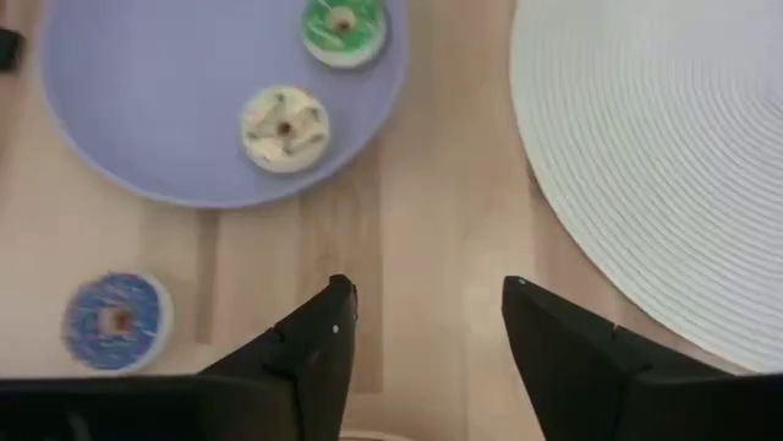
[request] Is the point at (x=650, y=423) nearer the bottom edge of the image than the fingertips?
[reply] Yes.
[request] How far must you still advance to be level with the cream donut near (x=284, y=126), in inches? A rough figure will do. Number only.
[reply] 5
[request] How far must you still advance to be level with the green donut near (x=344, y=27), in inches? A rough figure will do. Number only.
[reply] 6
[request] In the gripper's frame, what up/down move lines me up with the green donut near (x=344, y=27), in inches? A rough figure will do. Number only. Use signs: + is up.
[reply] +3
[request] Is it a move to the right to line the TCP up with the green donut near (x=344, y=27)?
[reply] No.
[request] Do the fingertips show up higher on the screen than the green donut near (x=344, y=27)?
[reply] No.
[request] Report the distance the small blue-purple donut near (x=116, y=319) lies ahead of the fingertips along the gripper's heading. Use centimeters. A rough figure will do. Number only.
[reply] 6
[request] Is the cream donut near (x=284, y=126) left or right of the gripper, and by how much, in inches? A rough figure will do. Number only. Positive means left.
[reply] +3
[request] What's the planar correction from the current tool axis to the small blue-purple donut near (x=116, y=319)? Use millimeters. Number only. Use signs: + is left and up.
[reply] (+145, -54)
